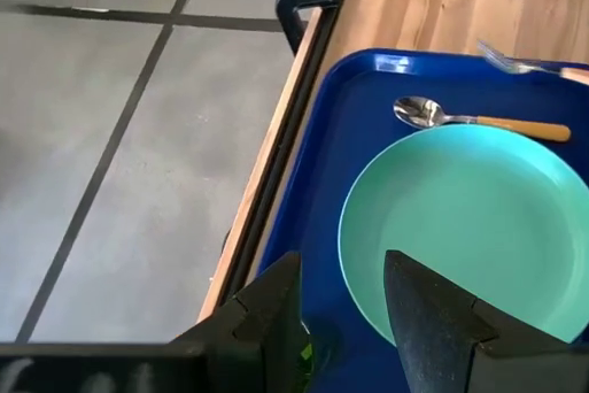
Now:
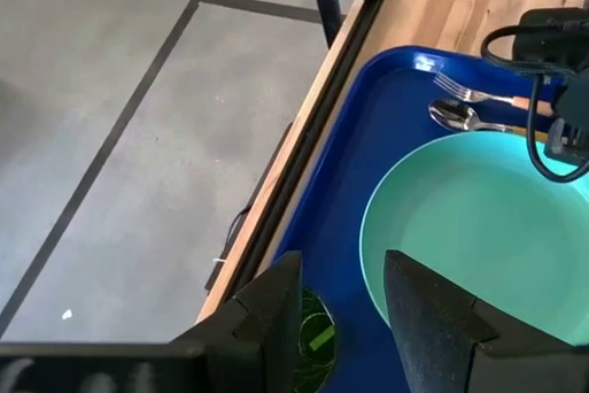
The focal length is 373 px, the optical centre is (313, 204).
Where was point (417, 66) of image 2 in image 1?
[379, 67]
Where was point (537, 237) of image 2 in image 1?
[511, 222]
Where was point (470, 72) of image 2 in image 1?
[431, 69]
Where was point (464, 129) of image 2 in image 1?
[429, 125]
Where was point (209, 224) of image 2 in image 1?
[205, 243]
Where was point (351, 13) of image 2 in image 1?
[312, 22]
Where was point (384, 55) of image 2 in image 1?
[346, 60]
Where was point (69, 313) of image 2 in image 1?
hidden
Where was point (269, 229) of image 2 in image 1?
[250, 244]
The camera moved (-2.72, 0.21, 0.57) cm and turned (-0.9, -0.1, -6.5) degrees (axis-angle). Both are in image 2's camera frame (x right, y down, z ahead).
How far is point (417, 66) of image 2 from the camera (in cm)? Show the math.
In image 1: (379, 67)
Lens distortion: small
Without the rotation = (379, 67) rotated by (0.9, 0.1, 6.5) degrees = (396, 69)
Parallax in x = 396 - 417 = -21 px
Pixels from centre = 396 - 313 = 83 px
Depth = (focal length × move right - pixels from centre × move ahead) / parallax = (373 × (-2.72) - 83 × 0.57) / (-21) = (-1014.56 - 47.31) / (-21) = -1061.87 / (-21) = 50.6 cm
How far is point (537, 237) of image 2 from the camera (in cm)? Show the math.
In image 1: (511, 222)
Lens distortion: small
Without the rotation = (511, 222) rotated by (0.9, 0.1, 6.5) degrees = (509, 238)
Parallax in x = 509 - 537 = -28 px
Pixels from centre = 509 - 313 = 196 px
Depth = (focal length × move right - pixels from centre × move ahead) / parallax = (373 × (-2.72) - 196 × 0.57) / (-28) = (-1014.56 - 111.72) / (-28) = -1126.28 / (-28) = 40.2 cm
